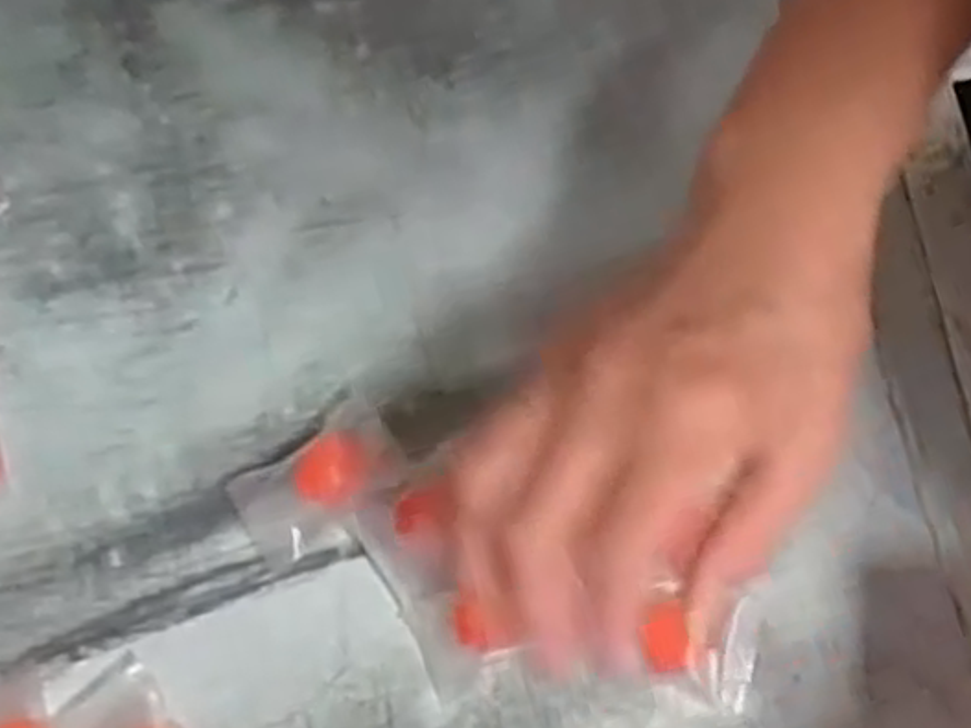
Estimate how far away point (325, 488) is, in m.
0.38
